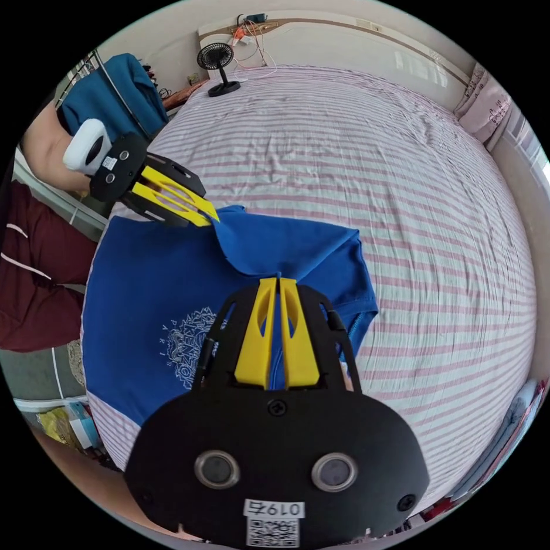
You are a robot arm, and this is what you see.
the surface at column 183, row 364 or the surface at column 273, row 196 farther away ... The surface at column 273, row 196.
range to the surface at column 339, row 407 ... 4 centimetres.
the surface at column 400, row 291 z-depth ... 24 centimetres.
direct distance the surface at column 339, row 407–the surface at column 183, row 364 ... 30 centimetres.
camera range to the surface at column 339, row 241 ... 25 centimetres.
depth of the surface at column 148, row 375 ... 24 centimetres.
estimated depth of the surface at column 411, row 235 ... 26 centimetres.
